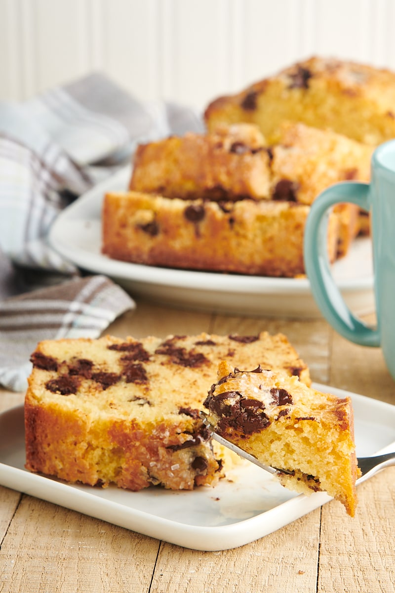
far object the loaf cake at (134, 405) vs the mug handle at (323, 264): The mug handle
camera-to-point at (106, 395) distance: 44.4 cm
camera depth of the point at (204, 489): 42.7 cm
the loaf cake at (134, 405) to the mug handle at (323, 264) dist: 12.9 cm
